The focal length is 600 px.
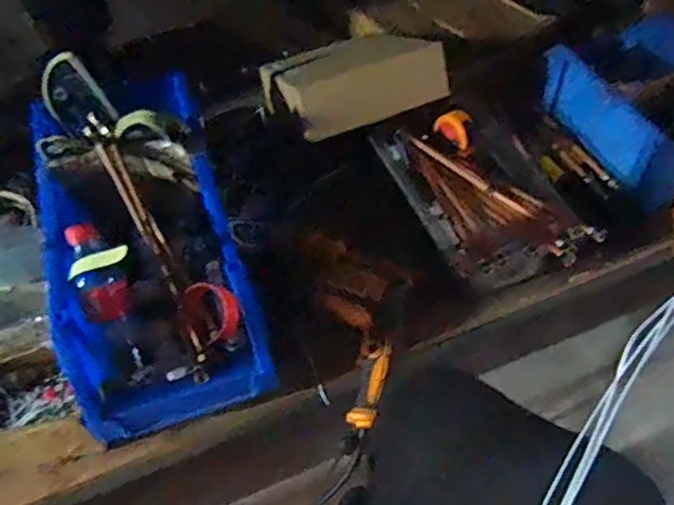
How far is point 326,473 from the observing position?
2.547 feet

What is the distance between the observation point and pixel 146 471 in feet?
2.358

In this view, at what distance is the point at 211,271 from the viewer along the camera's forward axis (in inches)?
28.54

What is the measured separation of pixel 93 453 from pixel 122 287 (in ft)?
0.656

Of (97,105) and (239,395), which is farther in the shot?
(97,105)

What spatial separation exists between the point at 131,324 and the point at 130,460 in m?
0.169

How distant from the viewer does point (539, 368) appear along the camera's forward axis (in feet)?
3.350

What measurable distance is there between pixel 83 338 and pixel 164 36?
27.03 inches

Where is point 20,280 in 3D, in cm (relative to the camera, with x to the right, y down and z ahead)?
(-40.8, 4.0, 77.6)

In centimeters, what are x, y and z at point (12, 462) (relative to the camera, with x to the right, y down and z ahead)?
(-37.4, 24.4, 66.9)

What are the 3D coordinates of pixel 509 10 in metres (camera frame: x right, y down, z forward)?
(0.299, -0.412, 1.107)

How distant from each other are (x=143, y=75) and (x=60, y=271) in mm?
605

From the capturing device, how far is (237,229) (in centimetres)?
78.9

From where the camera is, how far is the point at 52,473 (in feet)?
2.252

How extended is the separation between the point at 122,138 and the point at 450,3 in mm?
662

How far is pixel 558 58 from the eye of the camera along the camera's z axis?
2.990ft

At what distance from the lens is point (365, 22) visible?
3.617ft

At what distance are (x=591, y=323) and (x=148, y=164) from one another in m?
0.741

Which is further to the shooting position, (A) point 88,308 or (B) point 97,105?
(B) point 97,105

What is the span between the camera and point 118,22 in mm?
1099
